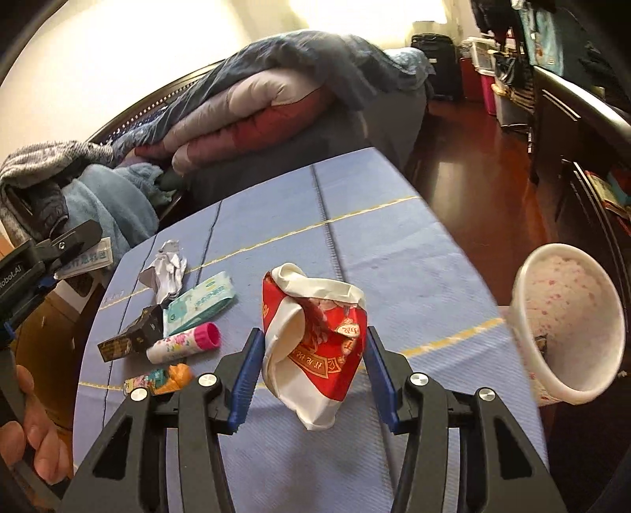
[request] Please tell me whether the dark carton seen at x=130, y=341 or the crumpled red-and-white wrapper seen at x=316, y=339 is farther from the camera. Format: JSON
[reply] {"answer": "dark carton"}
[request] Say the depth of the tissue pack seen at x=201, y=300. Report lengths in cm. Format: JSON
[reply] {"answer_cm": 22.4}
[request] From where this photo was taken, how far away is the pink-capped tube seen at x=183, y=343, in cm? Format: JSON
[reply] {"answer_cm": 18.8}
